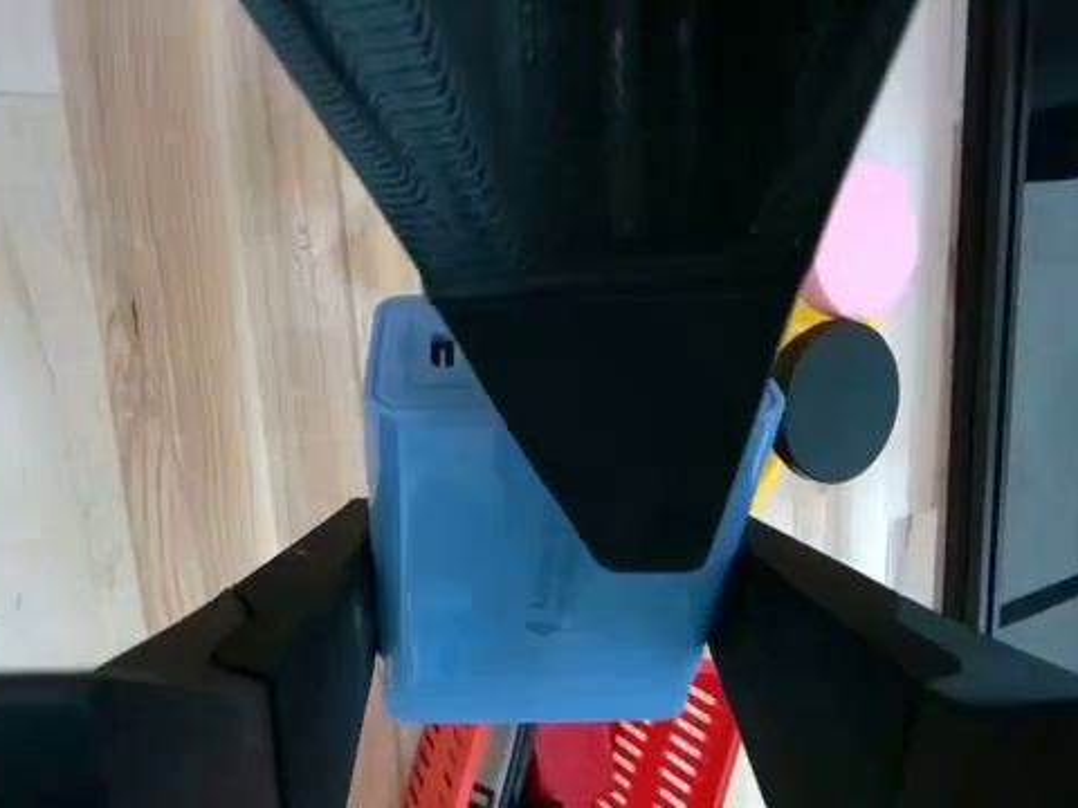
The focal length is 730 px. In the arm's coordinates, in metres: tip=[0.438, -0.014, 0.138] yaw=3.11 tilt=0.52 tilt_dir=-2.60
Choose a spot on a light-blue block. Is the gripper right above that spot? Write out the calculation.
Light-blue block: at (526, 571)
Where the gripper would land: (544, 534)
Error right in the picture ≈ -0.015 m
Error up in the picture ≈ 0.003 m
Picture right, in the arm's axes = (cos(yaw), sin(yaw)) = (cos(3.11), sin(3.11)) = (-1.000, 0.032)
Picture up, in the arm's axes = (-sin(yaw), cos(yaw)) = (-0.032, -1.000)
Move = error right · picture right + error up · picture up = -0.015 · (-1.000, 0.032) + 0.003 · (-0.032, -1.000) = (0.015, -0.003) m
New position = tip + move = (0.438, -0.014) + (0.015, -0.003) = (0.453, -0.017) m
Length of the move = √(0.015² + (-0.003)²) = 0.015 m
Lined up (within 0.02 m)? 0.015 < 0.02, so yes
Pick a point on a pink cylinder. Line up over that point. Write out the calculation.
Pink cylinder: at (863, 236)
Where the gripper would land: (544, 534)
Error right in the picture ≈ 0.125 m
Error up in the picture ≈ 0.058 m
Picture right, in the arm's axes = (cos(yaw), sin(yaw)) = (cos(3.11), sin(3.11)) = (-1.000, 0.032)
Picture up, in the arm's axes = (-sin(yaw), cos(yaw)) = (-0.032, -1.000)
Move = error right · picture right + error up · picture up = 0.125 · (-1.000, 0.032) + 0.058 · (-0.032, -1.000) = (-0.127, -0.054) m
New position = tip + move = (0.438, -0.014) + (-0.127, -0.054) = (0.311, -0.068) m
Length of the move = √((-0.127)² + (-0.054)²) = 0.138 m
Lined up already (within 0.02 m)? 0.138 ≥ 0.02, so no
